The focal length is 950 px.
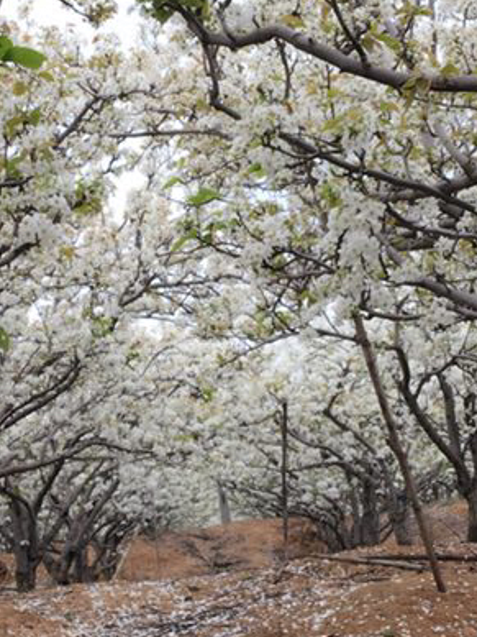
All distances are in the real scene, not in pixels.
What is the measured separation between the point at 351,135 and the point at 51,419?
37.3 feet

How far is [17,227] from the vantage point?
5.54 meters

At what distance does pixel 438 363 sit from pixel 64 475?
10.5 meters

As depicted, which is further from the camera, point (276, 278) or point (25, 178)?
point (276, 278)

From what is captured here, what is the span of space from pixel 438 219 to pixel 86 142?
4.05 m

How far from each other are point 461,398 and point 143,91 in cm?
1178

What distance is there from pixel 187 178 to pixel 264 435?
46.1 feet

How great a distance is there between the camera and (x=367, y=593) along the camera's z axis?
954cm

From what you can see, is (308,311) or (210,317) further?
(210,317)

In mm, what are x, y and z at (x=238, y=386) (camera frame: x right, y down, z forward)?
(-14, 1569, 22050)

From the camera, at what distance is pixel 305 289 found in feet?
22.8

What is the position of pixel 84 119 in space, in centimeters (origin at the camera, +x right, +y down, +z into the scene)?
(-141, -182, 863)

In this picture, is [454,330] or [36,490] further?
[36,490]

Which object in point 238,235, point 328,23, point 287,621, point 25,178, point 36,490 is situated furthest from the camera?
point 36,490

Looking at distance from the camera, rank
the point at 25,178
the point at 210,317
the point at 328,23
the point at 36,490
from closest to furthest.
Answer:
the point at 25,178 < the point at 328,23 < the point at 210,317 < the point at 36,490

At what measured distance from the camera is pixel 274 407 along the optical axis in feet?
69.6

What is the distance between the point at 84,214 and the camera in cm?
571

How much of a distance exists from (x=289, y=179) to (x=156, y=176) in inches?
295

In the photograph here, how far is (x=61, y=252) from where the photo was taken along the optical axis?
610cm

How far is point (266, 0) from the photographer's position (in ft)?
20.8

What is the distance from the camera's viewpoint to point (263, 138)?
17.2 ft

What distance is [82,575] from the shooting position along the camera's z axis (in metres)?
22.1

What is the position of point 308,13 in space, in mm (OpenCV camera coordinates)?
(494, -2161, 6864)
